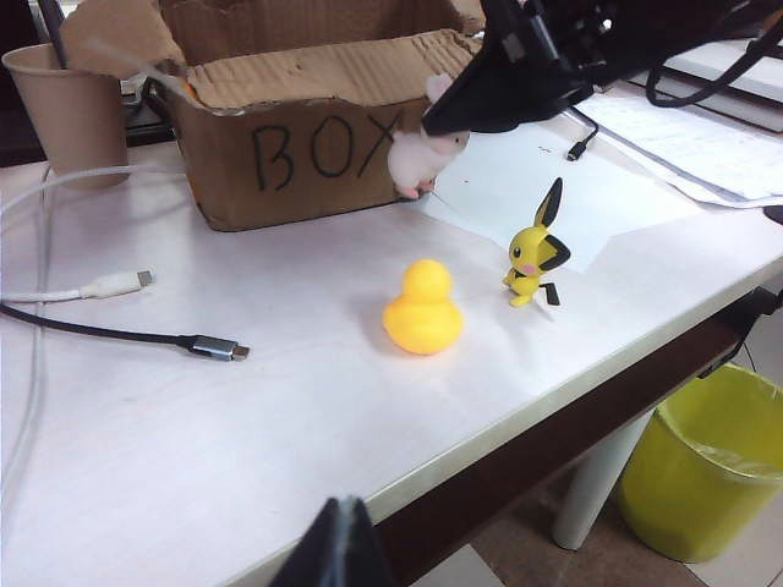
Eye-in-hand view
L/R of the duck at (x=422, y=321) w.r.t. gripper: Right.
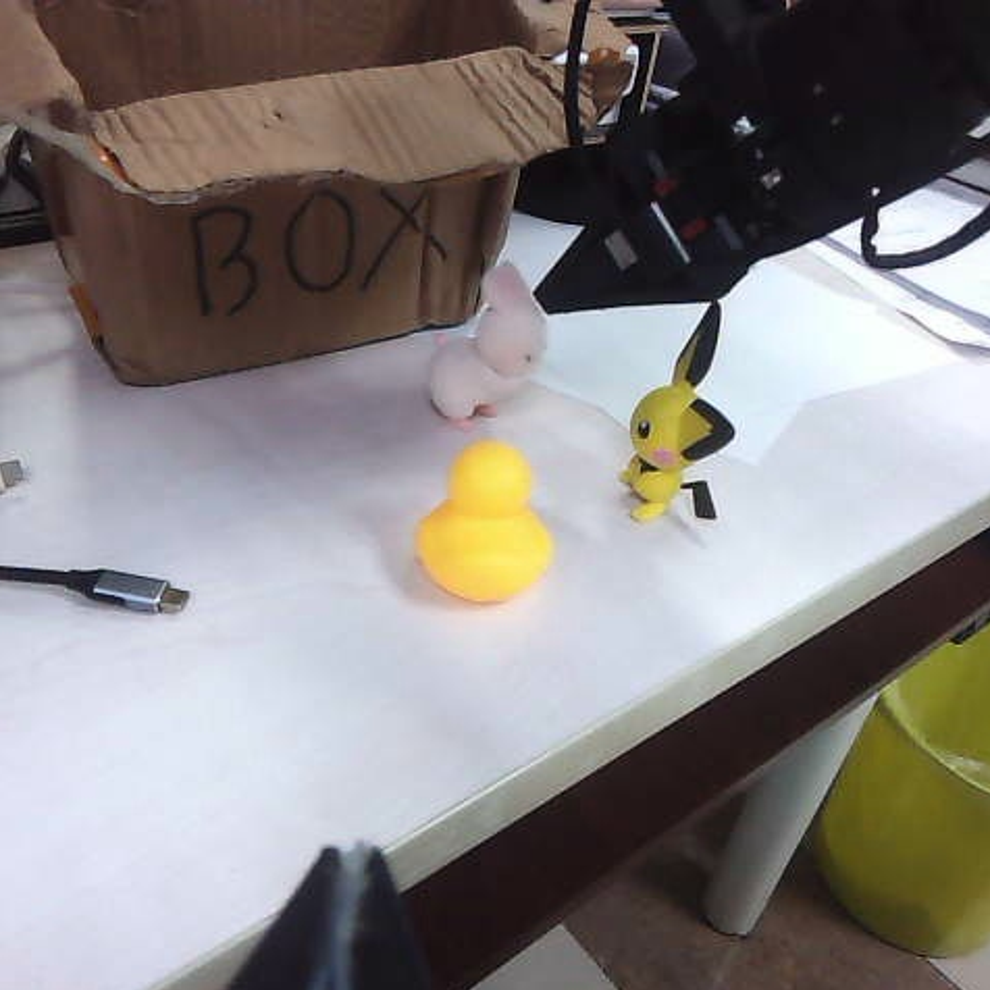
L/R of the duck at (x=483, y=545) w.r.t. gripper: Right.
